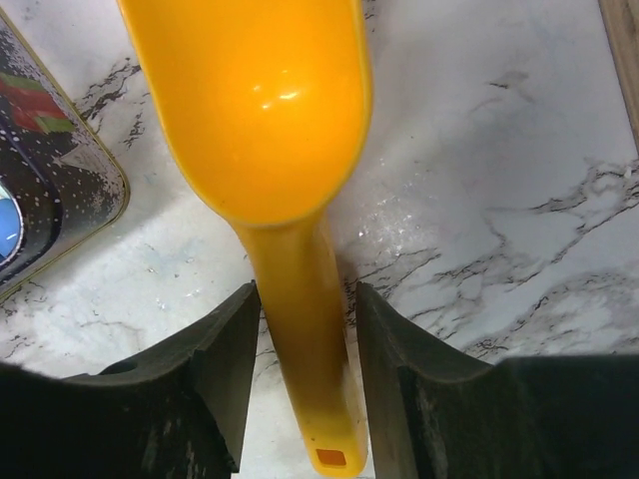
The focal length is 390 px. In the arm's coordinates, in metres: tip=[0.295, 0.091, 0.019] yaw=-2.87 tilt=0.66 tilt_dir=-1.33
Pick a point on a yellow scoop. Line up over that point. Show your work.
Yellow scoop: at (270, 120)
Going straight down, the gripper lands at: (307, 293)
Error right in the image ~ -0.007 m
Error up in the image ~ 0.060 m
Image right, in the arm's axes = (cos(yaw), sin(yaw)) = (cos(-2.87), sin(-2.87)) = (-0.963, -0.268)
Image up, in the arm's axes = (-sin(yaw), cos(yaw)) = (0.268, -0.963)
Move = error right * image right + error up * image up = -0.007 * (-0.963, -0.268) + 0.060 * (0.268, -0.963) = (0.023, -0.056) m
Target = tip + move = (0.295, 0.091) + (0.023, -0.056) = (0.318, 0.035) m
Distance to move = sqrt(0.023**2 + (-0.056)**2) = 0.061 m
Lined up before moving (within 0.02 m)? 0.061 >= 0.02, so no
